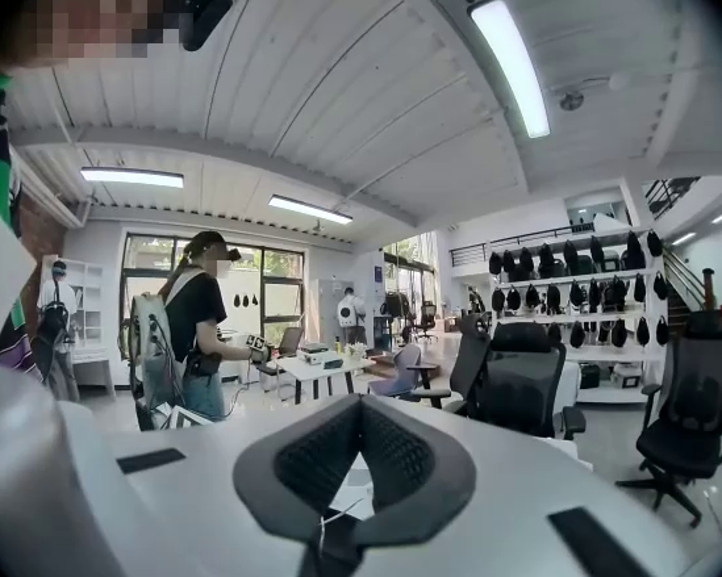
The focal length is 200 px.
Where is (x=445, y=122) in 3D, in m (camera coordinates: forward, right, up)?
(1.508, 0.787, 1.589)

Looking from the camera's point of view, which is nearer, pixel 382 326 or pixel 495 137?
pixel 495 137

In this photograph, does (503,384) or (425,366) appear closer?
(503,384)

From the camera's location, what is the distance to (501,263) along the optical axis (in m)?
2.049

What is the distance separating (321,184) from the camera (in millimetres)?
2336

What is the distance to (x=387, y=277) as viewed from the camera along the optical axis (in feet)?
16.489

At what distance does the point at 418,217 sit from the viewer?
11.716ft

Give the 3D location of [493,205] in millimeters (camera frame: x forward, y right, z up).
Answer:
(2600, 2021, 1294)

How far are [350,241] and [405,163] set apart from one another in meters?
2.787

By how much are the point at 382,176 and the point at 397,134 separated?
0.686 m

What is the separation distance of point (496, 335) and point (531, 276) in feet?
4.559

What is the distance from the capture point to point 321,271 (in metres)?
4.467

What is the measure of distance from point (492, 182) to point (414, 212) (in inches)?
54.18

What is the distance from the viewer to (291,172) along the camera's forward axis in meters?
2.085

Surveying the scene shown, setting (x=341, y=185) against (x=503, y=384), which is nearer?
(x=503, y=384)

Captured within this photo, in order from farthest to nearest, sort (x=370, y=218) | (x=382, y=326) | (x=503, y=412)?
1. (x=382, y=326)
2. (x=370, y=218)
3. (x=503, y=412)

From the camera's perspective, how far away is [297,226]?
3.911 m

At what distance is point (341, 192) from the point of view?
251.9 centimetres

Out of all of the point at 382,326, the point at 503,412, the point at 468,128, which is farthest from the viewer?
the point at 382,326

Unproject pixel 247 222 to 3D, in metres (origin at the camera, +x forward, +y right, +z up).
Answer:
(3.455, -2.164, 1.279)

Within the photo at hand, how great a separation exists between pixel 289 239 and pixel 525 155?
4158 mm

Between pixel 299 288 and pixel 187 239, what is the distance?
2.560m

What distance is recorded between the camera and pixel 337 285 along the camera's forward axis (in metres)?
4.087
